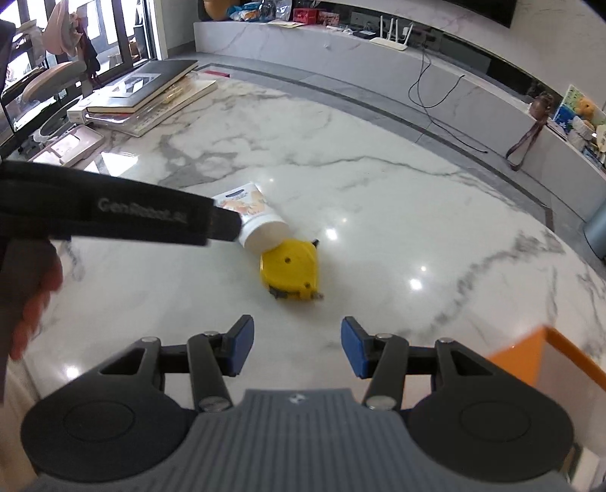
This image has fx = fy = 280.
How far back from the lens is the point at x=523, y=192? 1.032 meters
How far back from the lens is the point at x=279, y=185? 0.326 meters
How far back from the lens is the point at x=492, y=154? 1.182 meters
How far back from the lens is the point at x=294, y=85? 1.435 meters
